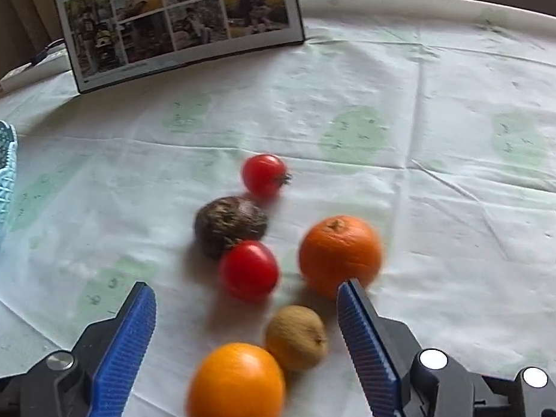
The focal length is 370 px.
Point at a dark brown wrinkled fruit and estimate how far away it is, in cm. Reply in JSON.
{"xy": [231, 220], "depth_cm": 19.0}
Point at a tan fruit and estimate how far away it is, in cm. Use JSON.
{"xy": [295, 340], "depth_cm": 13.6}
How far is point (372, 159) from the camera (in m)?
0.228
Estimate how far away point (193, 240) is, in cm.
21.4
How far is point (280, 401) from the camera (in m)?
0.121
